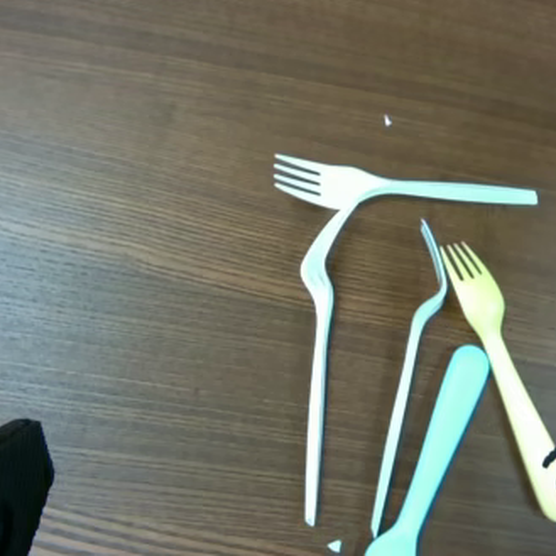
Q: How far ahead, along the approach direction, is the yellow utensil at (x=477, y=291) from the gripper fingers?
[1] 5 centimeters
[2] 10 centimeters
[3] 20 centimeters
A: 3
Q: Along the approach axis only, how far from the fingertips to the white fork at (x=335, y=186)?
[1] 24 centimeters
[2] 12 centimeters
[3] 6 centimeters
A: 1
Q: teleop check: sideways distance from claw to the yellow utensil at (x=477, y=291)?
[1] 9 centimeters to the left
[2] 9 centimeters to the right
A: 2
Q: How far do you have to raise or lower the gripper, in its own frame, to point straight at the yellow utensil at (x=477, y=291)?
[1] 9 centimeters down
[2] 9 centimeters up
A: 1
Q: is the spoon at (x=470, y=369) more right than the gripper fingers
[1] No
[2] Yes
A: 2
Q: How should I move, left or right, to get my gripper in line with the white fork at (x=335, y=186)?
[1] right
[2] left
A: 1
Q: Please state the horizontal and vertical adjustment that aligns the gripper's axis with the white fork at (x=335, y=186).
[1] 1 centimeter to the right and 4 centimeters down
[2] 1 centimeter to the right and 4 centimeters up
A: 1
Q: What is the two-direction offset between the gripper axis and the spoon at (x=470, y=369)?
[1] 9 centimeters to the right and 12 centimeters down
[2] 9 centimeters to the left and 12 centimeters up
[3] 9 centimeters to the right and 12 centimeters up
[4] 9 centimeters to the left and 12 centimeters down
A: 1
